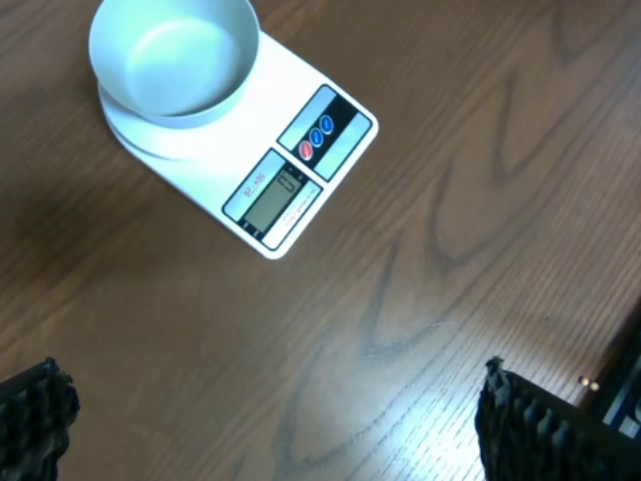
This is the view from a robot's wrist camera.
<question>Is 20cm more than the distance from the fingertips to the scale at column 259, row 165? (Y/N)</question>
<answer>N</answer>
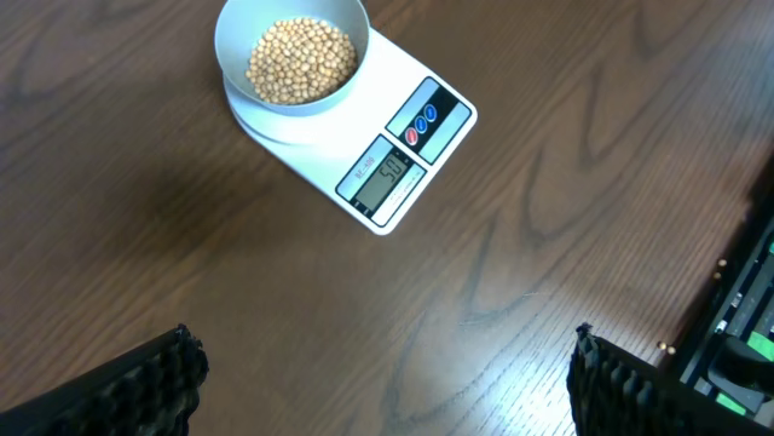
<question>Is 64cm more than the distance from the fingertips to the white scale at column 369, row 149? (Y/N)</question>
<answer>Y</answer>
